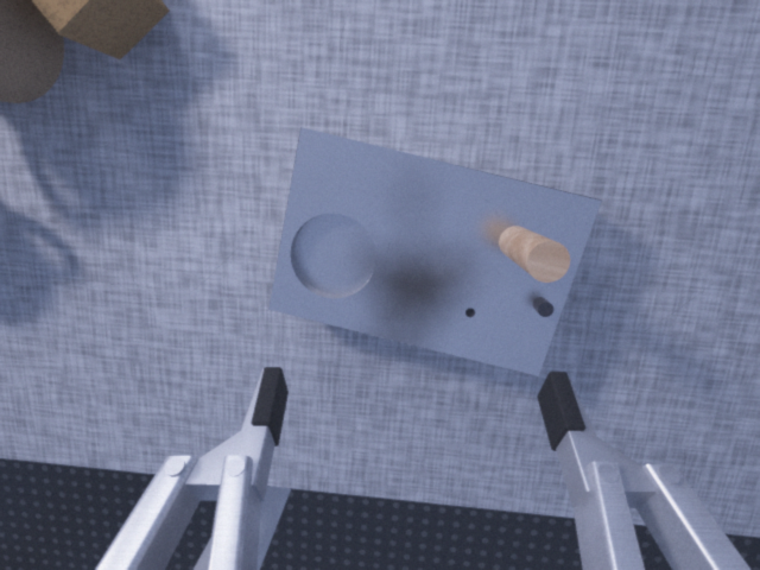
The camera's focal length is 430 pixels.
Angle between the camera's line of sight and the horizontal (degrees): 76
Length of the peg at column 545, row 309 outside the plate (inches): 0.5
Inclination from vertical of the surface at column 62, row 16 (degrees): 90
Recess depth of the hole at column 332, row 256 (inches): 0.4
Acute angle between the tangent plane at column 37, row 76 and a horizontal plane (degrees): 87
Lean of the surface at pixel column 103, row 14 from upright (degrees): 0
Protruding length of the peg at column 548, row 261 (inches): 2.5
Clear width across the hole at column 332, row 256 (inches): 2.1
